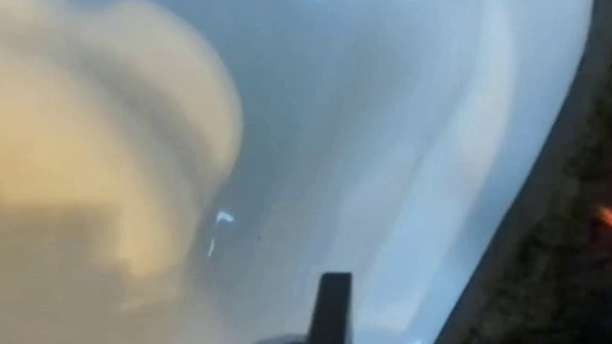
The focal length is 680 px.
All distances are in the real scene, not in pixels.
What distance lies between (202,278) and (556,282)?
0.850ft

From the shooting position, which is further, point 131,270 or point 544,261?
point 131,270

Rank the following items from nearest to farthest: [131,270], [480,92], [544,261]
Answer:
[544,261]
[480,92]
[131,270]

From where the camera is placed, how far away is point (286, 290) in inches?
14.25

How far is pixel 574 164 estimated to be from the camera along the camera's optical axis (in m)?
0.153

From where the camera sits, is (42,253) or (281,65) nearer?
(281,65)

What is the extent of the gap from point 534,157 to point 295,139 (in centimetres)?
19.0

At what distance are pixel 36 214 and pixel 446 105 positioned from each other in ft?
0.892

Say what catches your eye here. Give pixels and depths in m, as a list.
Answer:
- sink [355, 143]: 0.318 m

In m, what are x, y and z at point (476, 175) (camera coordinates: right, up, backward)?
(0.046, -0.001, -0.181)

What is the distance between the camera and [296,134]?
13.77 inches

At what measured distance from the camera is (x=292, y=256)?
359mm

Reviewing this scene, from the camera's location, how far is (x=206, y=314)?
386 millimetres

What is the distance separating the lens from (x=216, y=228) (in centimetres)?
37.9

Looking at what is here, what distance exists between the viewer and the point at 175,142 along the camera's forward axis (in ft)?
1.220

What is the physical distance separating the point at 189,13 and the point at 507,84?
0.702 ft

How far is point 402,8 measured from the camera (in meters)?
0.294

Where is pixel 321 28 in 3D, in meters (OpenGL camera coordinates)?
(0.008, 0.067, -0.329)
